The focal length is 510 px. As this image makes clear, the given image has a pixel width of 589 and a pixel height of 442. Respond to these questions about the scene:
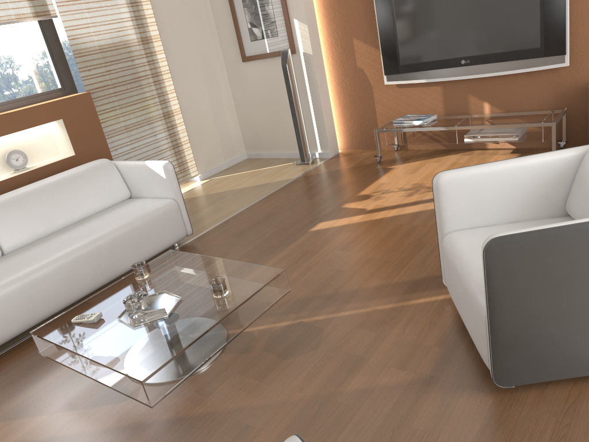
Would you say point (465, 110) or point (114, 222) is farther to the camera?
point (465, 110)

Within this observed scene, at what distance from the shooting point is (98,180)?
3.94 meters

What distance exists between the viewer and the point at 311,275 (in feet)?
10.0

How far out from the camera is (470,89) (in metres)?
4.55

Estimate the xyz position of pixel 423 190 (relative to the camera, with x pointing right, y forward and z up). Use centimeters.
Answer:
(101, 401, 24)

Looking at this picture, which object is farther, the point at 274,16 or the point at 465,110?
the point at 274,16

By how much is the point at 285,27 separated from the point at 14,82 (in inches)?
99.8

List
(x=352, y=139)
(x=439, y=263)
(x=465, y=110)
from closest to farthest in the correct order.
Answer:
1. (x=439, y=263)
2. (x=465, y=110)
3. (x=352, y=139)

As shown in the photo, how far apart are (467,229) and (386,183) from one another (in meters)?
1.98

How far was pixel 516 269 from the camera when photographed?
5.49 feet

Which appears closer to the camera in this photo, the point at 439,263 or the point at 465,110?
the point at 439,263

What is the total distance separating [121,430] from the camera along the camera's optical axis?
2132 millimetres

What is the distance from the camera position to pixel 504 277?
168cm

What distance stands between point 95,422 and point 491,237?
5.91ft

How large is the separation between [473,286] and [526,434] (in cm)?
53

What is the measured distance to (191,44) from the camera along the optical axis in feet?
17.8

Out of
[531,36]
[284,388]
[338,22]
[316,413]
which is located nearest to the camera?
[316,413]

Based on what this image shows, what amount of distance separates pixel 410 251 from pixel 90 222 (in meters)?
2.28

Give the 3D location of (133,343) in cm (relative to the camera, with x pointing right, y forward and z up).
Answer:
(-68, 217, -52)

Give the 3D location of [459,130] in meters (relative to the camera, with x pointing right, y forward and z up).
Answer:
(1.54, 4.76, 0.85)

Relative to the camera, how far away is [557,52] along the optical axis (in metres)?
3.96

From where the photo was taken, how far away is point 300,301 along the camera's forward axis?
111 inches

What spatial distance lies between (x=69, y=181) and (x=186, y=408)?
2308mm
